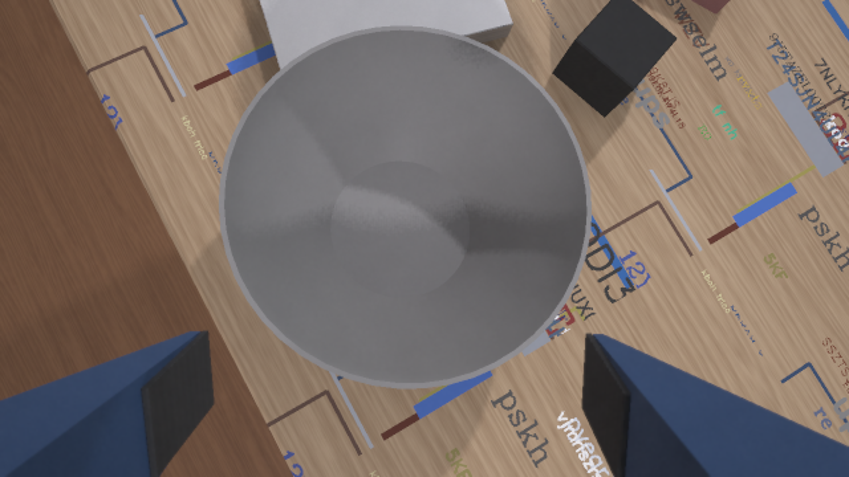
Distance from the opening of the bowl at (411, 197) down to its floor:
59 millimeters
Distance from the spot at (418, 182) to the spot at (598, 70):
100 millimeters
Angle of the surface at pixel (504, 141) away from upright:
33°
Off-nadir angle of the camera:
12°
